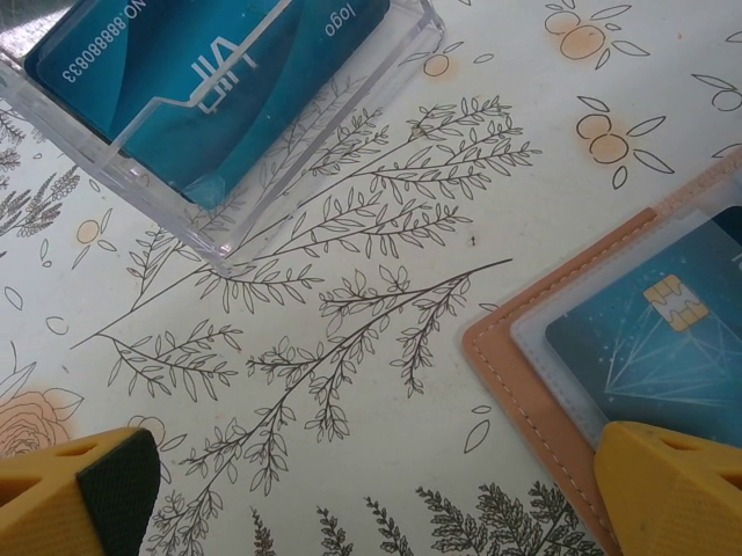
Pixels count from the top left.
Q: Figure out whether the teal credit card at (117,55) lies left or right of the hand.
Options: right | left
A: left
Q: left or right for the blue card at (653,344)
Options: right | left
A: right
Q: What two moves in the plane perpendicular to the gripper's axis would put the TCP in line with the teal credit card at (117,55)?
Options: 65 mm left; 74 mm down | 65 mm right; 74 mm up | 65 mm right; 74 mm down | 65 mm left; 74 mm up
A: 65 mm left; 74 mm up
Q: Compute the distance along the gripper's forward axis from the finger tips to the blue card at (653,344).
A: 14 mm.
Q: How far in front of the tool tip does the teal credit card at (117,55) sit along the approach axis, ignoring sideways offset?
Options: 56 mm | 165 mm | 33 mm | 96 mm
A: 56 mm
